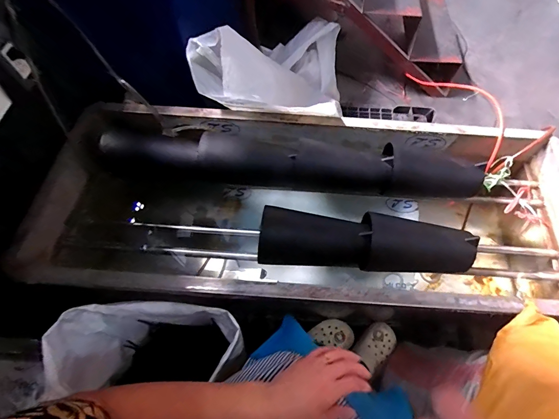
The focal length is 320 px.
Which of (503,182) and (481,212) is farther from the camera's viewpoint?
(481,212)

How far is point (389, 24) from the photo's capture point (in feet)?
7.035

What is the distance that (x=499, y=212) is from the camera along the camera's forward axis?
97.6 cm

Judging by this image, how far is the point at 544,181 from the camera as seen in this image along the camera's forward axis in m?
0.802

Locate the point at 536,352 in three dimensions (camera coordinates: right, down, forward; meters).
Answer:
(0.440, 0.246, 0.507)

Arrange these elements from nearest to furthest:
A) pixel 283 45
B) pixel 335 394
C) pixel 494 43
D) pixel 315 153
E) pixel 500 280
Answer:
pixel 335 394
pixel 315 153
pixel 500 280
pixel 283 45
pixel 494 43

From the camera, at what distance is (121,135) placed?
91.0cm

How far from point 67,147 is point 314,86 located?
39.41 inches

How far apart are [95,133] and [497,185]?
1.092 metres

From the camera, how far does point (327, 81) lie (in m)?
1.493

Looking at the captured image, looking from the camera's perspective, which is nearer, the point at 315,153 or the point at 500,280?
the point at 315,153

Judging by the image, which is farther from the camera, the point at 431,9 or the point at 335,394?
the point at 431,9

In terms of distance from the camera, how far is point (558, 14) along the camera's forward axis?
1938 mm

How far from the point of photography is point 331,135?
0.923 metres

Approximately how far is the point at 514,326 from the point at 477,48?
6.060 feet

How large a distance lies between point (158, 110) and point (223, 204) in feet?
1.152

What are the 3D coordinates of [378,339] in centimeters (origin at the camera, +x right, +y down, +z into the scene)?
(28.8, 37.8, 91.4)

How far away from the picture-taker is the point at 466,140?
2.742ft

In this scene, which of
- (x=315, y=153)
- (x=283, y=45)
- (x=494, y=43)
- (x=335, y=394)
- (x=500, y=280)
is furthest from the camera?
(x=494, y=43)

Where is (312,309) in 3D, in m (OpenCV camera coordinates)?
(0.101, 0.301, 0.964)

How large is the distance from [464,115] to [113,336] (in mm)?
1765

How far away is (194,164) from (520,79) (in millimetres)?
1841

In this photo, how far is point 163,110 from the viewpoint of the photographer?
98.1 cm
